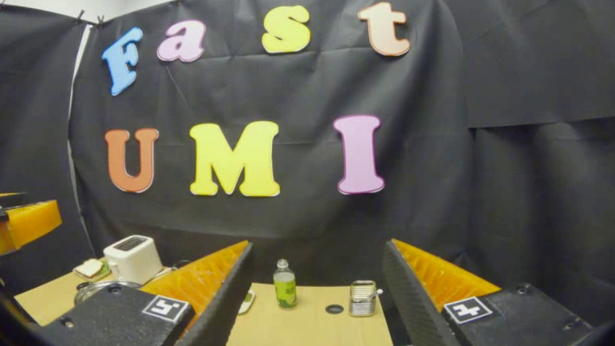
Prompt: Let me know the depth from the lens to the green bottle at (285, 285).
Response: It's about 65.5 cm away.

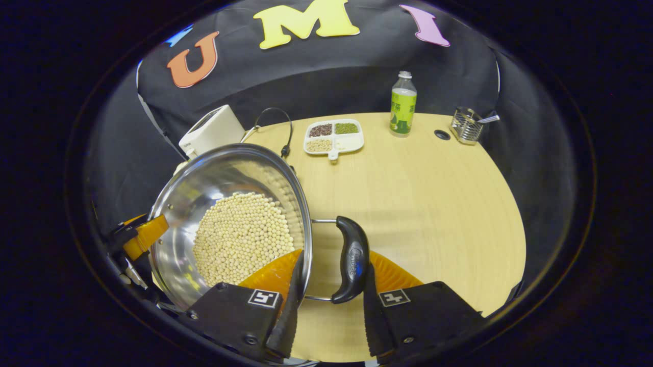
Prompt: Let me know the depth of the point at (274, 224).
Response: It's about 18.7 cm away.

